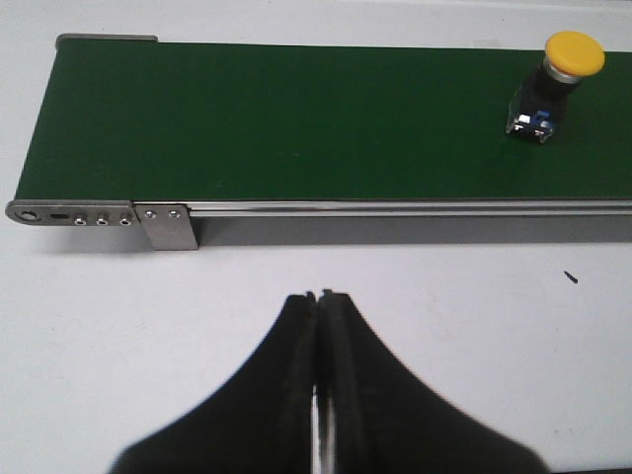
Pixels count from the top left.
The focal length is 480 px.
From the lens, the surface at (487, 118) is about 38 centimetres away.
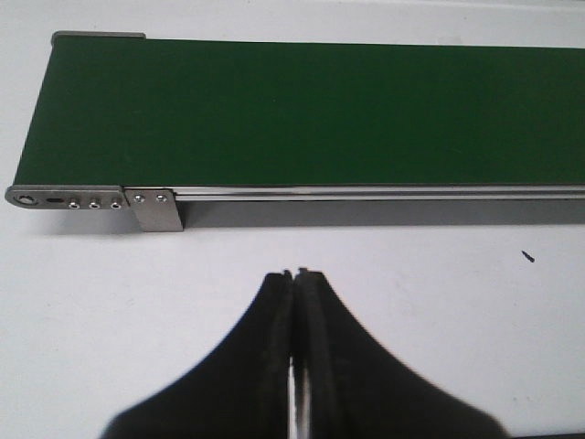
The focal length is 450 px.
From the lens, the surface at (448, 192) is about 35 centimetres away.
